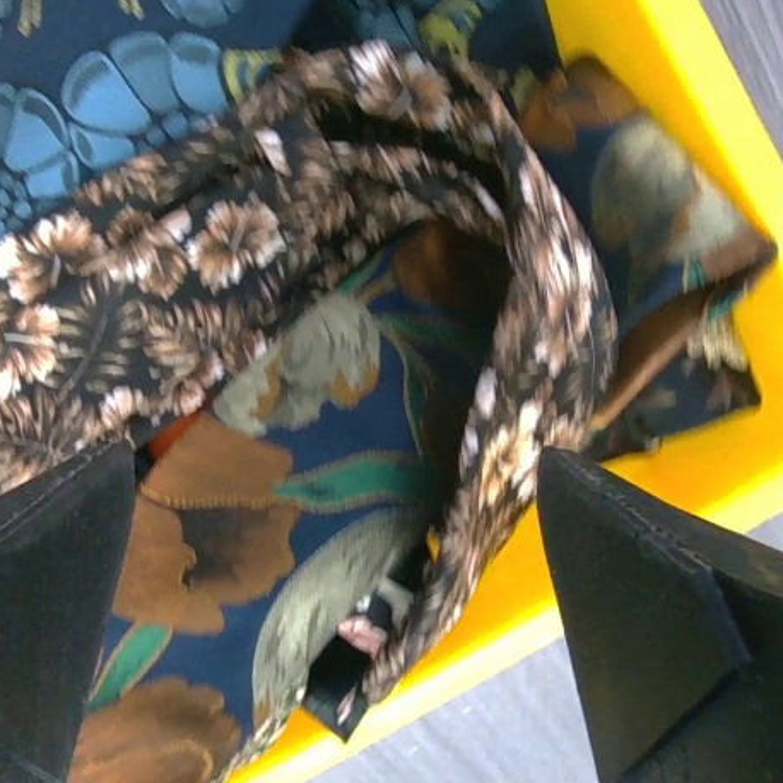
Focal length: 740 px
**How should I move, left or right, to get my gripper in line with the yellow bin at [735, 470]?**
right

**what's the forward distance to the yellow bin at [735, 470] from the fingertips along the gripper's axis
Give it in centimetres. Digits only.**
3.6

